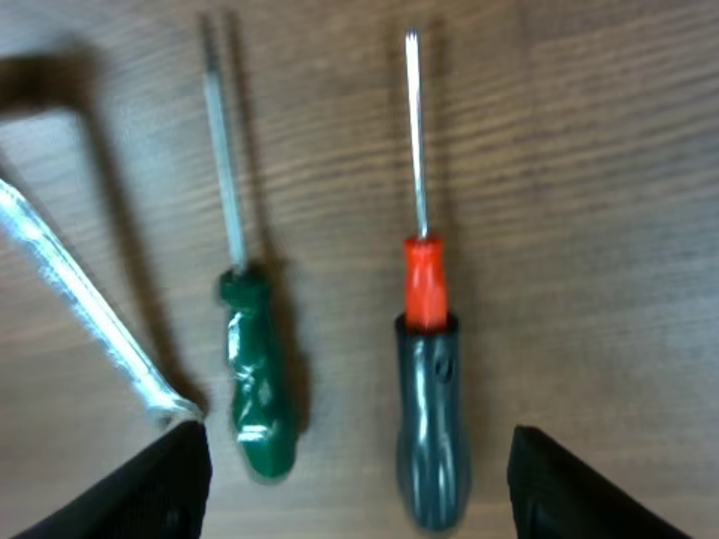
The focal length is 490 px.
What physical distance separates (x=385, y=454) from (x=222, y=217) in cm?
9.7

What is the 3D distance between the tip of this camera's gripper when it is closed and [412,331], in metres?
0.04

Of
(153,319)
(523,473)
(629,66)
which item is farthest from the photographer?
(153,319)

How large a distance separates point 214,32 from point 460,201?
75 mm

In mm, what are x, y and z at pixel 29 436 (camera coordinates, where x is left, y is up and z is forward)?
(130, -66, 190)

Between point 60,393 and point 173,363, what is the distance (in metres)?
0.05

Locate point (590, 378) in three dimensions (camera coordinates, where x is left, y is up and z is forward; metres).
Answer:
(-0.069, -0.032, 0.144)

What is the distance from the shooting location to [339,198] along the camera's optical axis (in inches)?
5.23

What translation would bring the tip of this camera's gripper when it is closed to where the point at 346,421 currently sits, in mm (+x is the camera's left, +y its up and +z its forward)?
(4, -17, 69)

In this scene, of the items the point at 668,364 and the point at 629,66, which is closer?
the point at 629,66

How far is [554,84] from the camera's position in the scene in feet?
0.37

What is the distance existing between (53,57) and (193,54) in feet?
0.13

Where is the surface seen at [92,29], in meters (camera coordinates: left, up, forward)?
(0.069, 0.062, 0.124)

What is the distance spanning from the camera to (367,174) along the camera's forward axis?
0.13 meters

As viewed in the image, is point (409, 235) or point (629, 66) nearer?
point (629, 66)

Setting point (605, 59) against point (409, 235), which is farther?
point (409, 235)

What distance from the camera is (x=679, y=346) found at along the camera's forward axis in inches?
5.37

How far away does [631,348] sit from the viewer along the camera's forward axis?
139 mm

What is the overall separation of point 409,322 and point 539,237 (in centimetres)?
4.2

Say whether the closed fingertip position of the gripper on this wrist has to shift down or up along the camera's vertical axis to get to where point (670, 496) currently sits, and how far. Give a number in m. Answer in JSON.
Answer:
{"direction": "down", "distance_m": 0.040}

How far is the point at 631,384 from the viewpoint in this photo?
5.64 inches

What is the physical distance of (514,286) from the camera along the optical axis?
5.35 inches

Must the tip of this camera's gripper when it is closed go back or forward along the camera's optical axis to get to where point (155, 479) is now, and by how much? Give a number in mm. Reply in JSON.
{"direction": "back", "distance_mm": 24}

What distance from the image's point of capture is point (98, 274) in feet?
0.51

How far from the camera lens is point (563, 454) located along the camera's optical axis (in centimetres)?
7.7

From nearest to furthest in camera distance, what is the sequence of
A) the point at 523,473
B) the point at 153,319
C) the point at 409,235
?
1. the point at 523,473
2. the point at 409,235
3. the point at 153,319

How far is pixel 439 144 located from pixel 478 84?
17mm
